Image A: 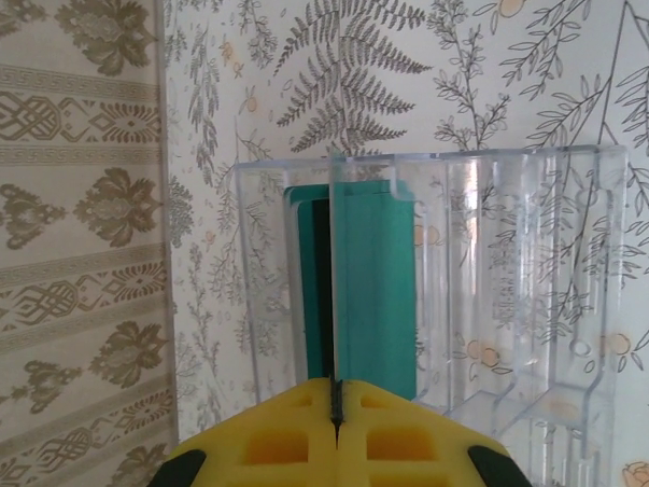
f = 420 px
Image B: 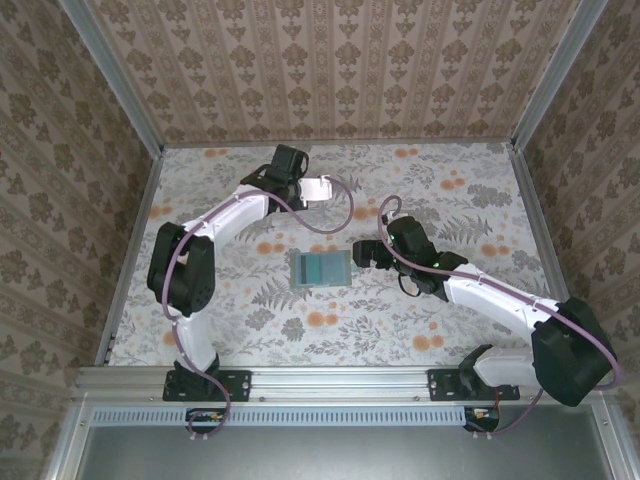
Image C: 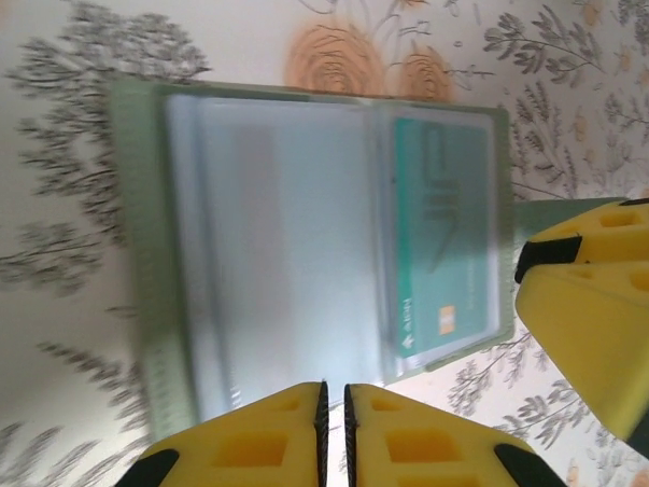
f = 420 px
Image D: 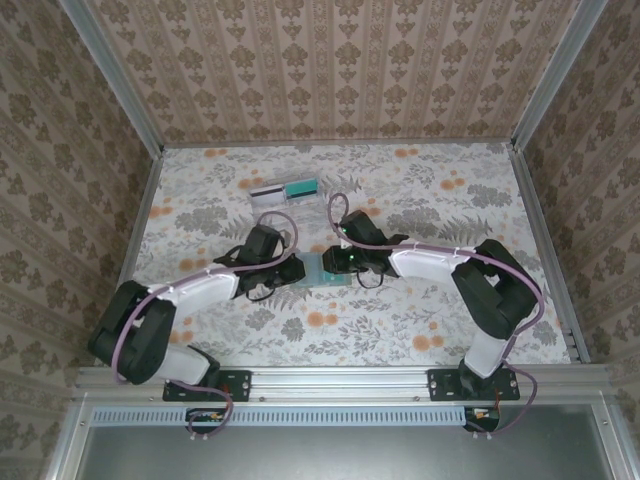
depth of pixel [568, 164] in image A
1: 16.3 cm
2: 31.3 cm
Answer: 1
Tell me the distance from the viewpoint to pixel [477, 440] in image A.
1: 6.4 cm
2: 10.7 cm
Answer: 1
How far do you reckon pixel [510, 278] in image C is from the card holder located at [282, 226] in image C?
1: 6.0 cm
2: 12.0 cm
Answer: 2
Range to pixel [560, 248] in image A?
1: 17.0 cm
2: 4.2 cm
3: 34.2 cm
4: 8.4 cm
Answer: 1
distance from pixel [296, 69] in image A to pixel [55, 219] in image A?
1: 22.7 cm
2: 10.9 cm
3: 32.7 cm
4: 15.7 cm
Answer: 1
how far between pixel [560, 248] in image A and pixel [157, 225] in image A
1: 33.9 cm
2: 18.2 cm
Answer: 1
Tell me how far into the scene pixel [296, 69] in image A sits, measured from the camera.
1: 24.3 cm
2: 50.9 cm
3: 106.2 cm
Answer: 1
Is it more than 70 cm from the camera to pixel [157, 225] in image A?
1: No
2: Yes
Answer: 1
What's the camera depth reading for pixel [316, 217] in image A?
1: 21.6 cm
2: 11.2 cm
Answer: 2
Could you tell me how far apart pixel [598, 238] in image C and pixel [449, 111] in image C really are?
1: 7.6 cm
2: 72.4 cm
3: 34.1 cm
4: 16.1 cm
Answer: 1
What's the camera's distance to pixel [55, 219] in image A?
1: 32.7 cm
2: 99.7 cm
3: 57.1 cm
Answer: 1
